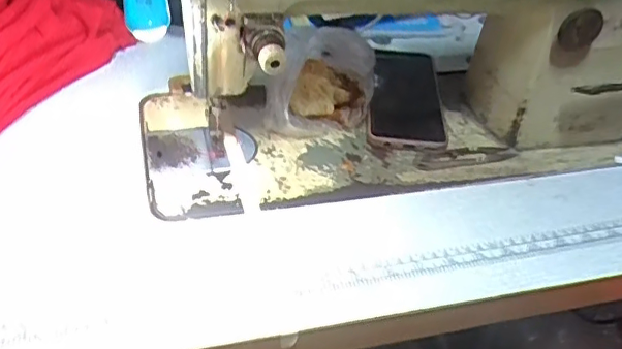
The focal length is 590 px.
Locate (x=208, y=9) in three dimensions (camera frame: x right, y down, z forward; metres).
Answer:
(-0.071, -0.113, 0.409)

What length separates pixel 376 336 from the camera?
0.43 meters

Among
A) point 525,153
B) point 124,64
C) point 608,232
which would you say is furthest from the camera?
point 124,64

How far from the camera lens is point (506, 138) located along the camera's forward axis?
1.814 feet

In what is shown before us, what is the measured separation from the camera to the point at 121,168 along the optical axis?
50.7cm

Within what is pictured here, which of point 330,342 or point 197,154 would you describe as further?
point 197,154

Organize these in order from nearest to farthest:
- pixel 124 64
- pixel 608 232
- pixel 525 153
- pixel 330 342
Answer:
pixel 330 342
pixel 608 232
pixel 525 153
pixel 124 64

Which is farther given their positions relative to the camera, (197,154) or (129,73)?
(129,73)

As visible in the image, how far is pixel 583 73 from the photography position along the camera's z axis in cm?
50.2

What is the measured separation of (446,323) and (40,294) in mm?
288

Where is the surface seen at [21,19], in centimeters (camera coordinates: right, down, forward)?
(-25.2, -13.5, 51.8)

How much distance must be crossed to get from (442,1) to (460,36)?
24.7cm

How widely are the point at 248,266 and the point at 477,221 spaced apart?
0.19m

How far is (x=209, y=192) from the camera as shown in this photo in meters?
0.49

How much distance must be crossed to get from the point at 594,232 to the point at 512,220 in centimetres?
6.9

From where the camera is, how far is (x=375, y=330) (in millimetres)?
421

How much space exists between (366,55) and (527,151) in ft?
0.59

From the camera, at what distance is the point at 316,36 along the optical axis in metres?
0.57

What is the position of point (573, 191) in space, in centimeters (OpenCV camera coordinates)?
(22.9, 1.5, 51.7)

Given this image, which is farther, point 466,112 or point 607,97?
point 466,112

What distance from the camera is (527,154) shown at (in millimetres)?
549

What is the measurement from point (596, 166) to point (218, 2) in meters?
0.38

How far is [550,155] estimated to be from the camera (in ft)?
1.82
